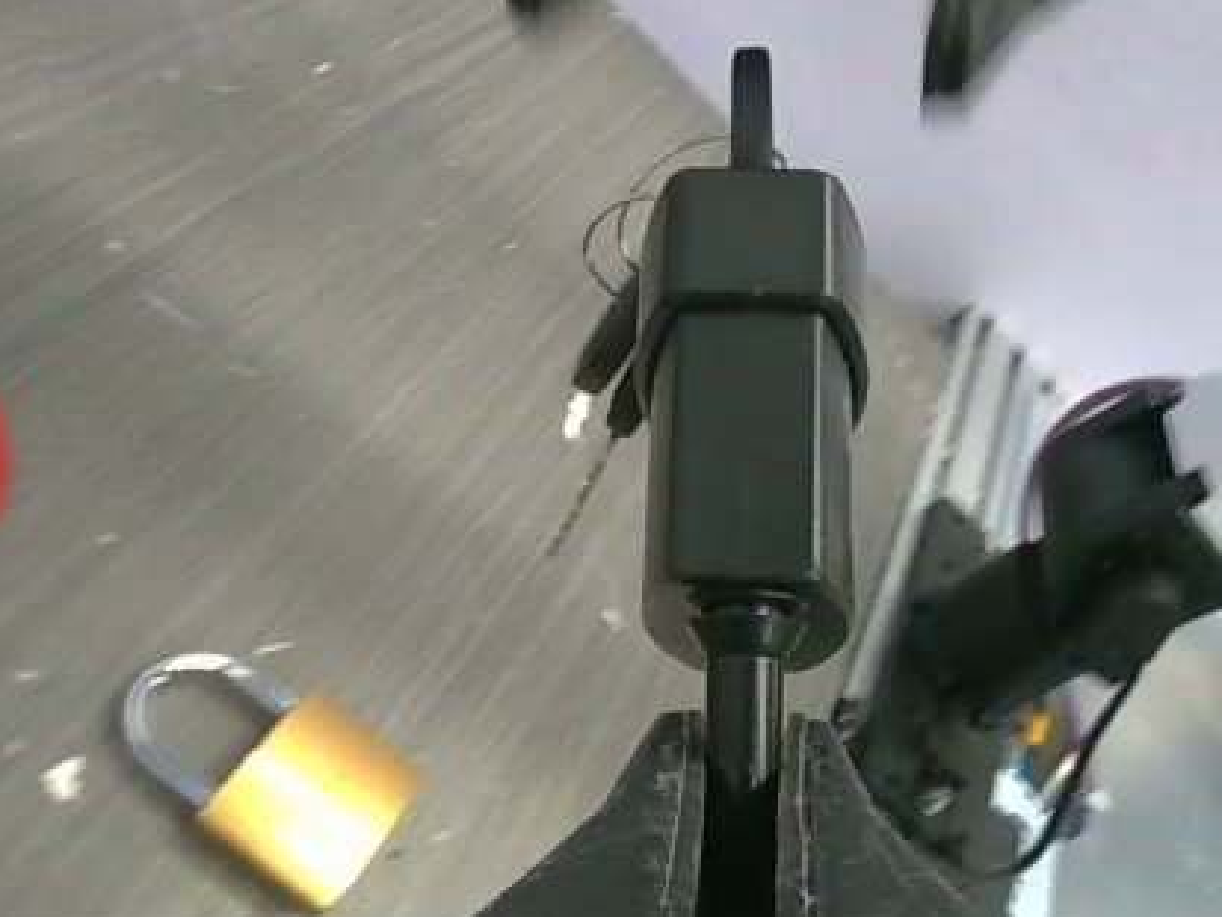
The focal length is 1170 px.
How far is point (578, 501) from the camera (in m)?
0.43
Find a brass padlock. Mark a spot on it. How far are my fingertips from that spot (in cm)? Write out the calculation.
Where the fingertips would meet: at (731, 741), depth ≈ 14.9 cm
Brass padlock: at (291, 782), depth ≈ 28.7 cm
Forward = object depth - fingertip depth = 28.7 - 14.9 = 13.8 cm
Right of the fingertips ≈ -11.1 cm
Down from the fingertips ≈ 2.6 cm
Total distance = √(forward² + right² + down²) = √(13.8² + (-11.1)² + 2.6²) = 17.9 cm
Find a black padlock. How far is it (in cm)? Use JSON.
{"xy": [750, 412], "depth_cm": 12.7}
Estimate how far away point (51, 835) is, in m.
0.26
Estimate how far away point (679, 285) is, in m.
0.13
